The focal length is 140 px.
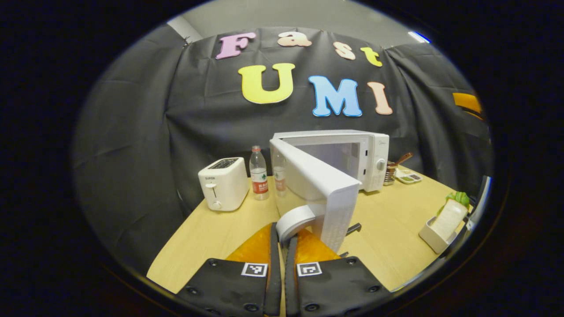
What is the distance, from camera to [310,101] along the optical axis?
783mm

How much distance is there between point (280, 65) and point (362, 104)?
63.6 centimetres

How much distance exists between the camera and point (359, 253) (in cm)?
23.5

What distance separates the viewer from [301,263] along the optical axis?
6.8 centimetres

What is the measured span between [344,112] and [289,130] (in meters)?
0.401

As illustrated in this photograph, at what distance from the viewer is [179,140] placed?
71.8 centimetres

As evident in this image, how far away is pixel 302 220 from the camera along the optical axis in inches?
4.74

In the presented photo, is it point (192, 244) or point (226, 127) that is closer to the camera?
point (192, 244)

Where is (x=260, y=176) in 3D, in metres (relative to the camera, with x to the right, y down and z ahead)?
(-0.085, 0.072, 0.553)

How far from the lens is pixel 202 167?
782mm

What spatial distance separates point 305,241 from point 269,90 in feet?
2.811

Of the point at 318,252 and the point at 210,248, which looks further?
the point at 210,248

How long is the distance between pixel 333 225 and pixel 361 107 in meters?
0.994

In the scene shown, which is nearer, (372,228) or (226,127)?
(372,228)

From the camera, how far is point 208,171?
0.450m

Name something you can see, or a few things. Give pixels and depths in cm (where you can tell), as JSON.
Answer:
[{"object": "white toaster", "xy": [222, 183], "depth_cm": 44.6}, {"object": "microwave door", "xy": [328, 193], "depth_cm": 10.2}, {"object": "flat tray", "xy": [409, 177]}, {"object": "wooden table", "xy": [207, 237], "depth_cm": 32.8}]

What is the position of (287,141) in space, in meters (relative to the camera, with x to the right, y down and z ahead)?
(0.017, -0.069, 0.436)

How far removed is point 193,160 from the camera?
763 millimetres
